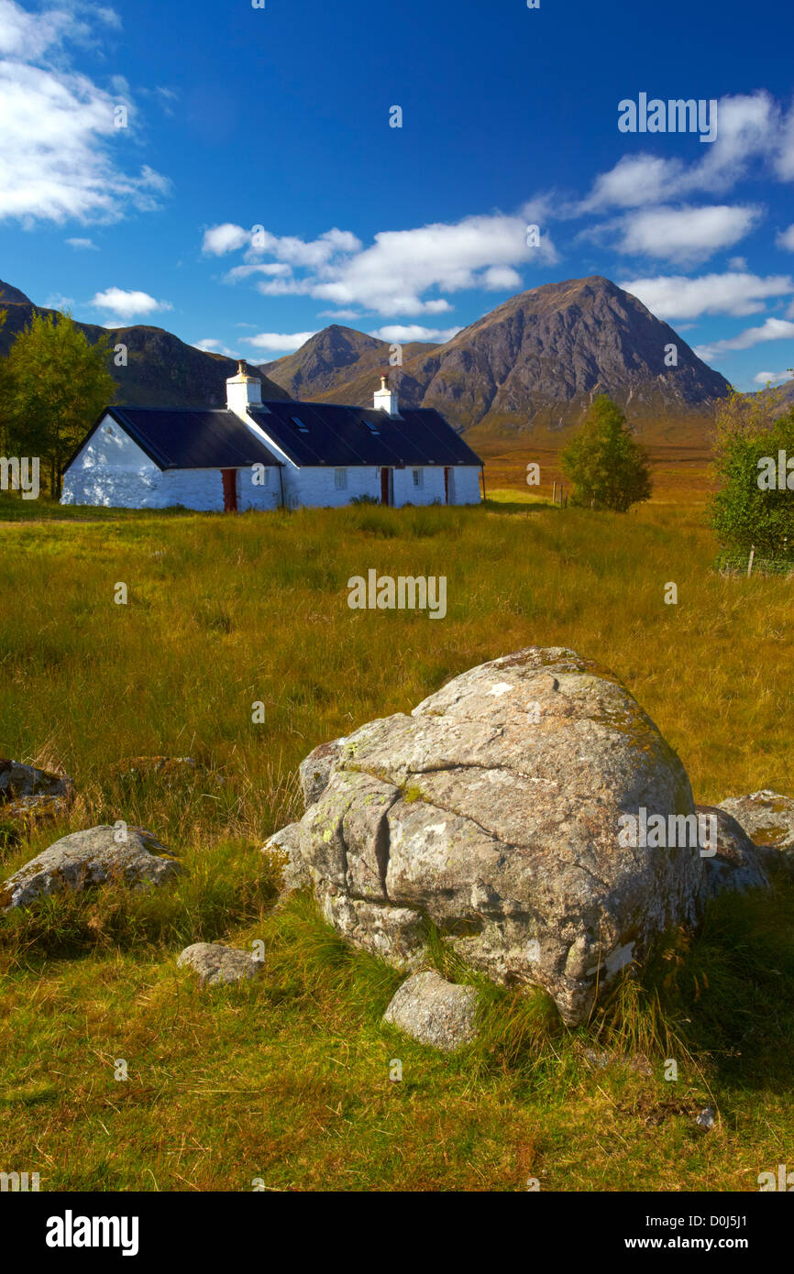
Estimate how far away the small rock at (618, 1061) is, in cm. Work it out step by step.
Edges: (583, 1056), (651, 1067)
Actual span ≈ 27.8 cm
Span in the image = √((651 − 583)² + (1067 − 1056)²) = 69 px
Focal length ≈ 750 px
Depth = focal length × actual span / span in the image = 750 × 27.8 / 69 = 302.2 cm
